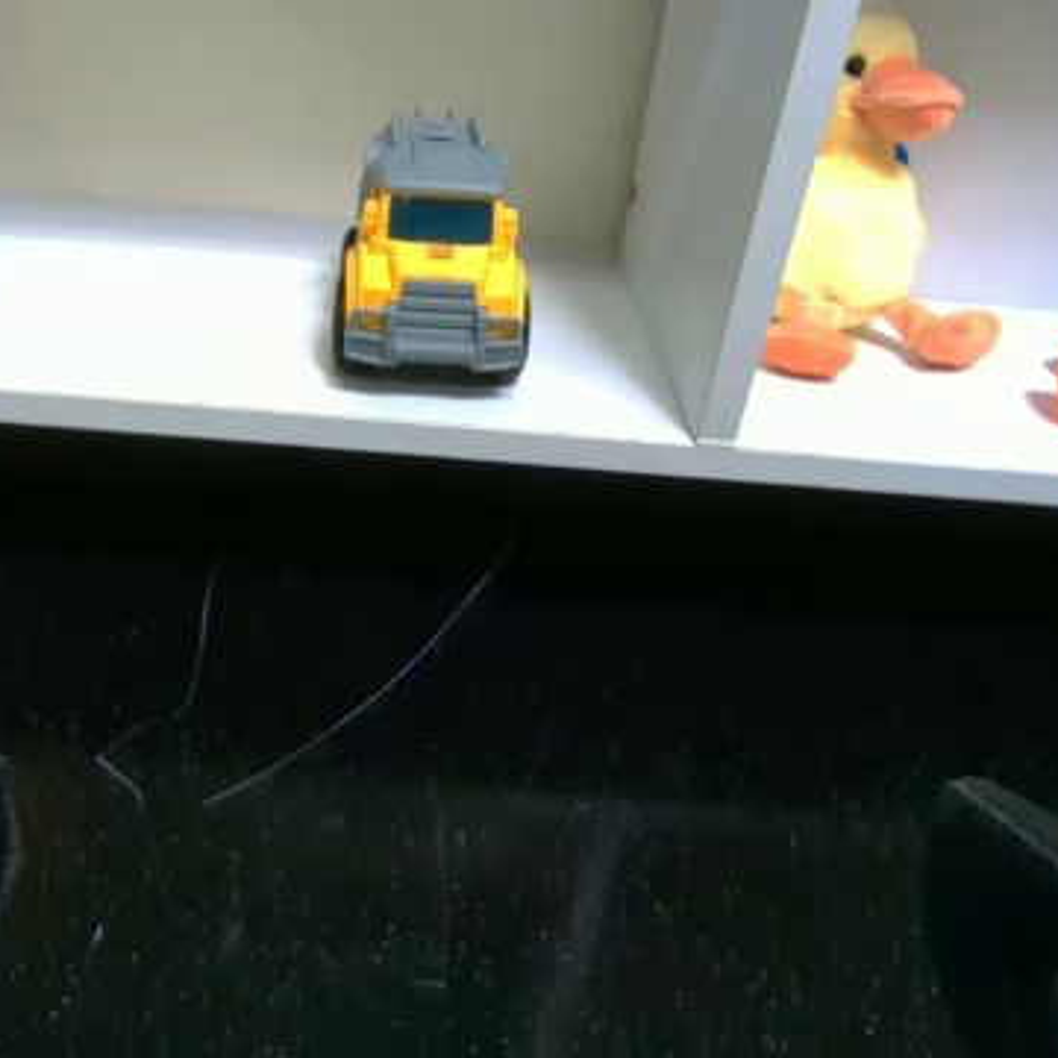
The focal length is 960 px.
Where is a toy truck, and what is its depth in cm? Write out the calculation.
Location: (433, 277)
Edges: (428, 369), (448, 117)
Apparent size = sqrt((448 - 428)^2 + (369 - 117)^2) = 253 px
True size: about 8.0 cm
Depth = focal length * true size / apparent size = 960 * 8.0 / 253 = 30.4 cm
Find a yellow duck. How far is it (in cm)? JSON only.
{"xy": [859, 245], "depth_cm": 34.2}
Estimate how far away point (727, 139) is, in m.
0.293
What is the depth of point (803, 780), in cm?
30.5
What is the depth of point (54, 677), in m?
0.321
